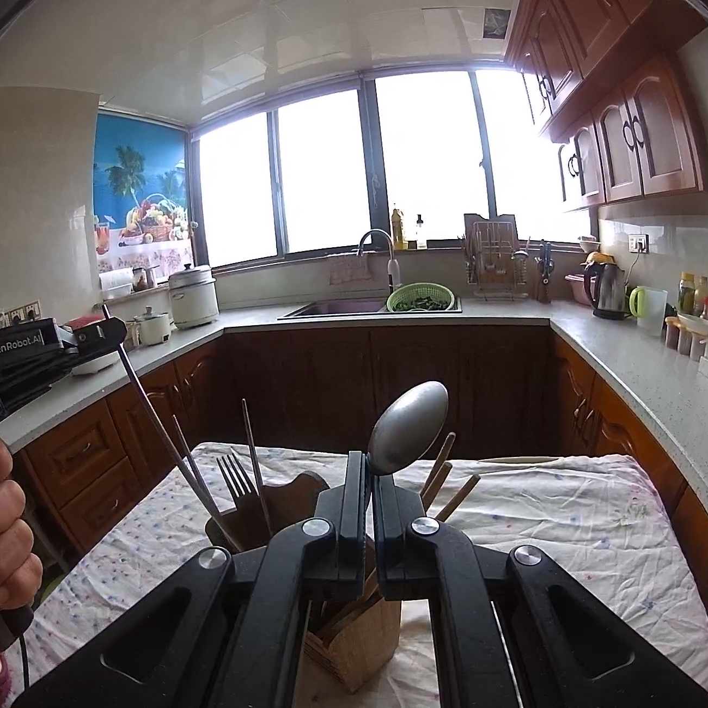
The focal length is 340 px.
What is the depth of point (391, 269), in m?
1.611
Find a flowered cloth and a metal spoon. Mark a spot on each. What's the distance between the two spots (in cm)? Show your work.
Flowered cloth: at (547, 522), depth ≈ 34.3 cm
Metal spoon: at (409, 428), depth ≈ 10.1 cm
Offset across the image ≈ 27.3 cm
Depth offset = 34.3 - 10.1 = 24.2 cm
Distance = √(offset across the image² + depth offset²) = √(27.3² + 24.2²) = 36.5 cm
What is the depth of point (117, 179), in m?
1.313
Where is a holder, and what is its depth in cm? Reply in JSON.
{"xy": [352, 638], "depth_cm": 15.3}
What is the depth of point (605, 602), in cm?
21.2
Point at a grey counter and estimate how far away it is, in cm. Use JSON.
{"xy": [628, 354], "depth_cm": 69.1}
